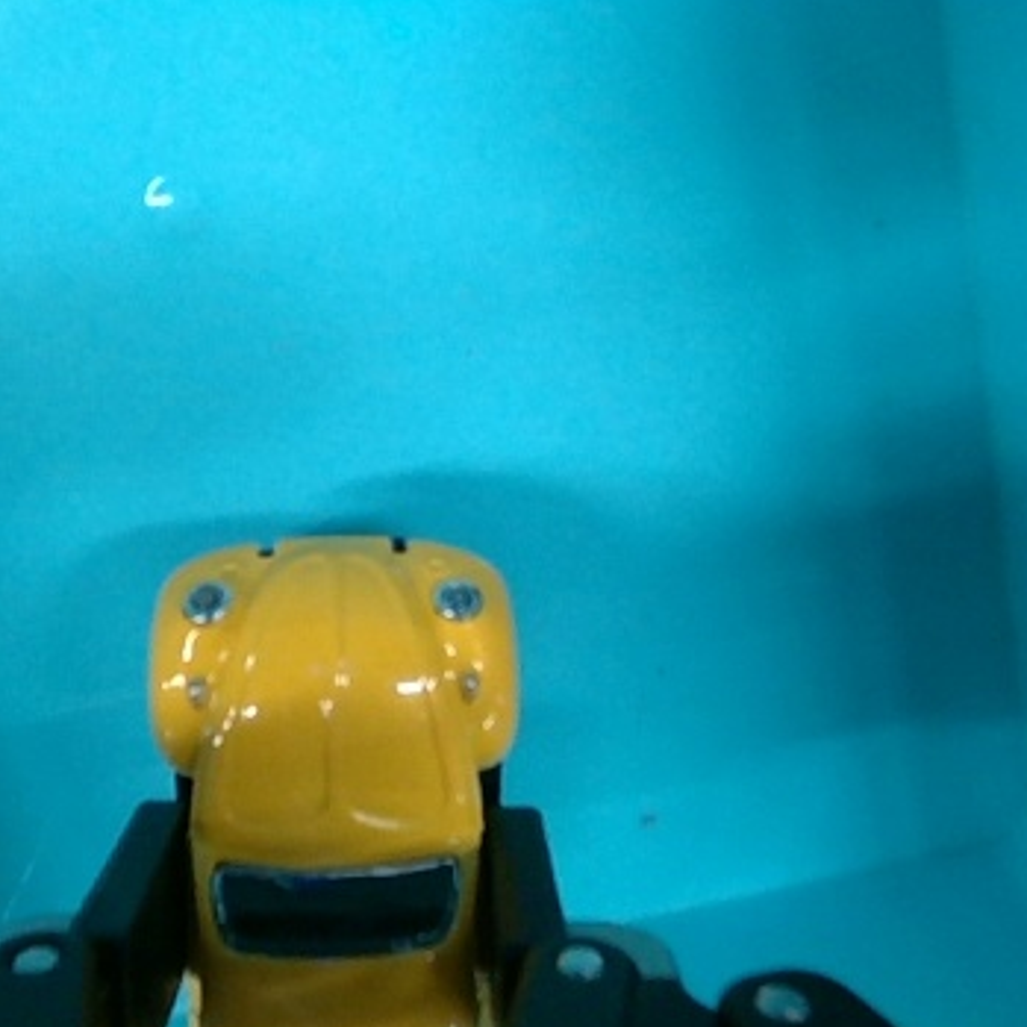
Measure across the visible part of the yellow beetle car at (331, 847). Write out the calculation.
Real span ~ 3.4 cm
Edges: (189, 847), (481, 847)
Span in the image = 481 - 189 = 292 px
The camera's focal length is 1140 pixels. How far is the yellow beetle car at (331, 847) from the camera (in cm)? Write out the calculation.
Distance = focal length * real span / span in the image = 1140 * 3.4 / 292 = 13.3 cm
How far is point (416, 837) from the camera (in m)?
0.131
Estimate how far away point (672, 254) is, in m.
0.171
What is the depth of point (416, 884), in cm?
13.1
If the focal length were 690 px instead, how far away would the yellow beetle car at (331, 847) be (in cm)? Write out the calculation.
Distance = focal length * real span / span in the image = 690 * 3.4 / 292 = 8.0 cm
